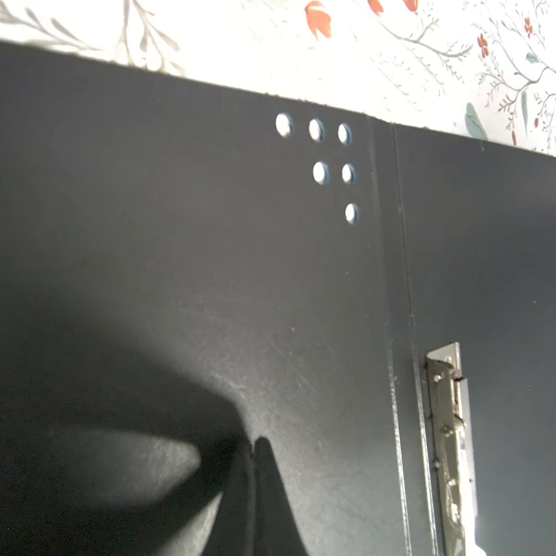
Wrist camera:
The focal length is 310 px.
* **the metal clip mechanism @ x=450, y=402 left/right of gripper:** Right.
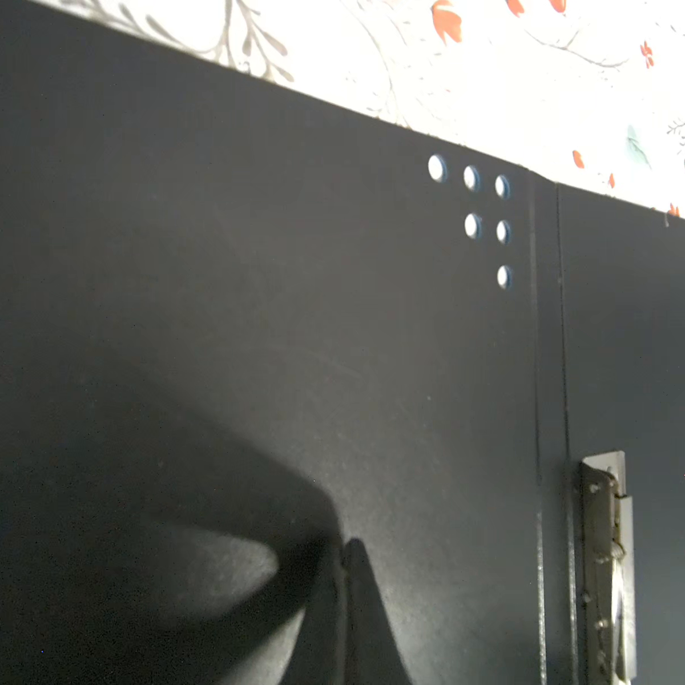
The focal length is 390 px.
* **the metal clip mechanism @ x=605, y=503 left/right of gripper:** Right.
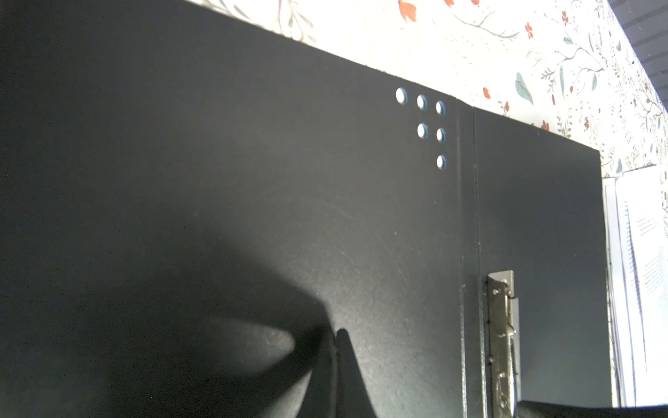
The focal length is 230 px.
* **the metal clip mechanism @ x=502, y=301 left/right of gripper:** Right.
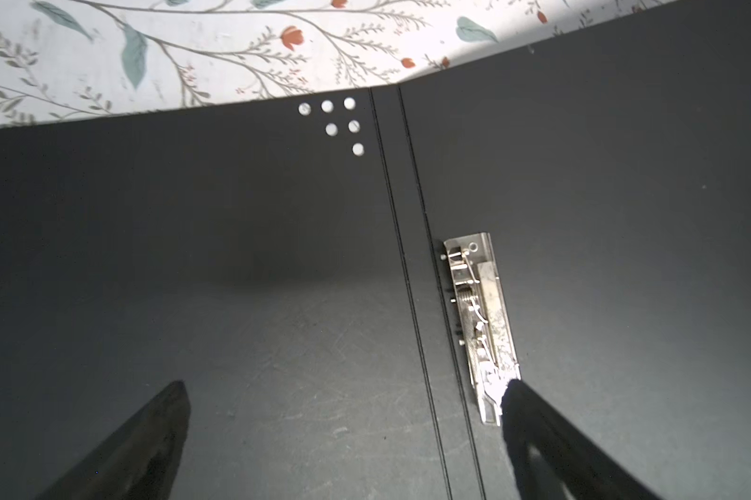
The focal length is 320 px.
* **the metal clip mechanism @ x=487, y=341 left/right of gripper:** Right.
